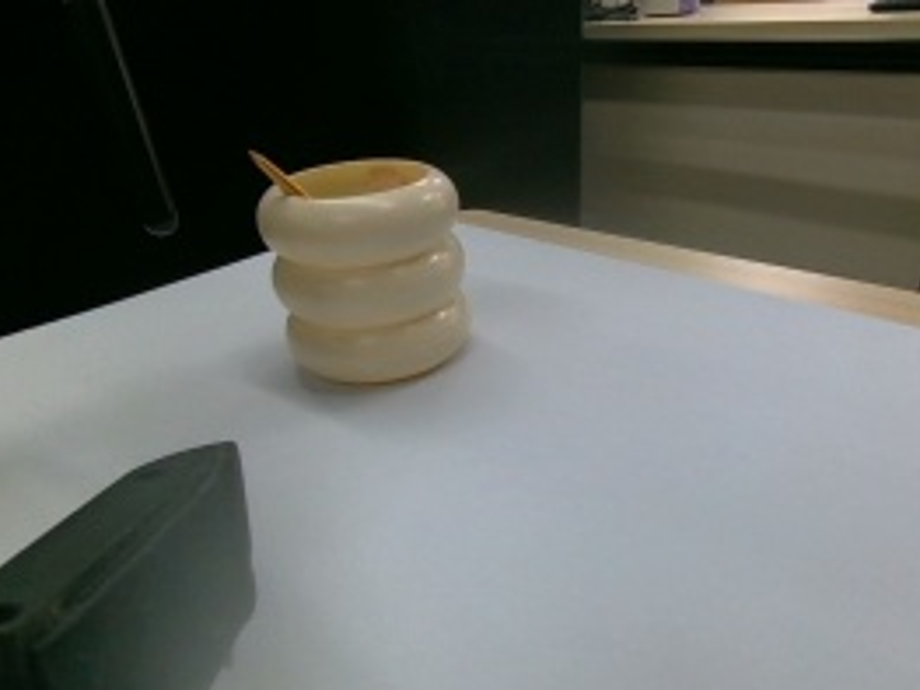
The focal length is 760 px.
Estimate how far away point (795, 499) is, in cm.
30.1
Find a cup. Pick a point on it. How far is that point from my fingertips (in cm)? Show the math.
Where the fingertips would meet: pixel (601, 463), depth ≈ 11.2 cm
Cup: pixel (358, 236), depth ≈ 35.8 cm
Forward = object depth - fingertip depth = 35.8 - 11.2 = 24.6 cm
Right of the fingertips ≈ -9.5 cm
Down from the fingertips ≈ -9.3 cm
Distance = √(forward² + right² + down²) = √(24.6² + (-9.5)² + (-9.3)²) = 28.0 cm
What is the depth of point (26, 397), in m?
0.423
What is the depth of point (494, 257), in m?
0.567
